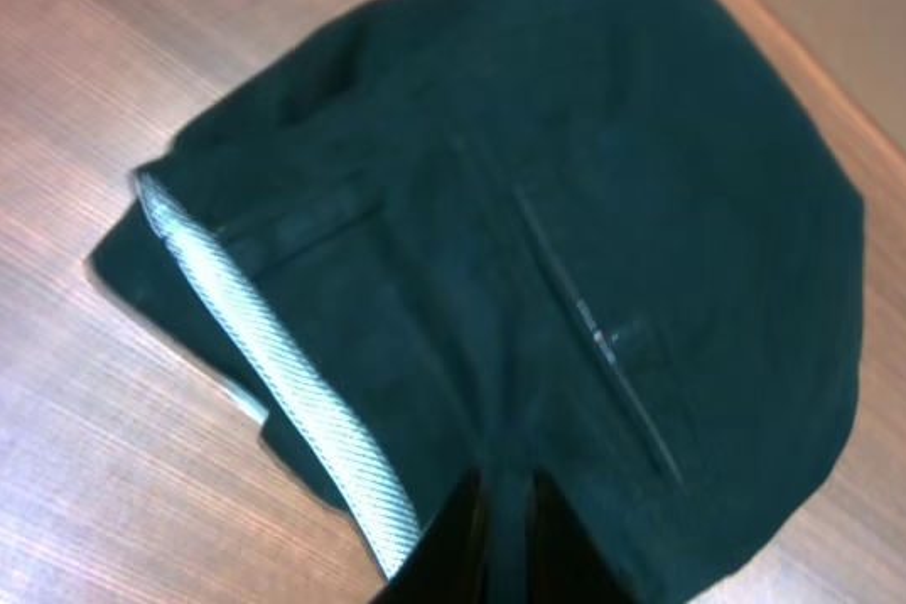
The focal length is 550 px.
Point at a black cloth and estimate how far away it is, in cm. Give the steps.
Pixel: (613, 250)
Opposite edges: (317, 30), (754, 553)
Size in the image = √((754 - 317)² + (553 - 30)²) = 682 px
Physical size ≈ 35.7 cm
Depth = focal length · physical size / size in the image = 550 · 35.7 / 682 = 28.8 cm
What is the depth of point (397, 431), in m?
0.228
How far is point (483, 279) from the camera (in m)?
0.262
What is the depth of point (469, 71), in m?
0.275
